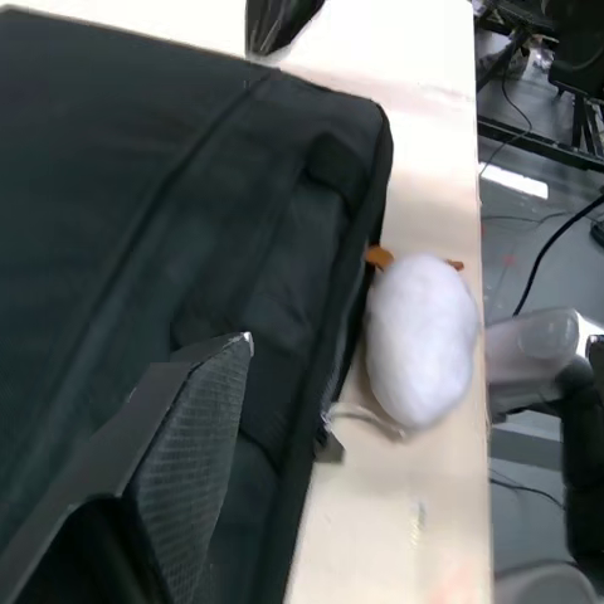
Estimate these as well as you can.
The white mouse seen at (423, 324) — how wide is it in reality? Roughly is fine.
56 mm
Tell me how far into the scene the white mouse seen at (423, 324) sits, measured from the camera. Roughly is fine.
242 mm
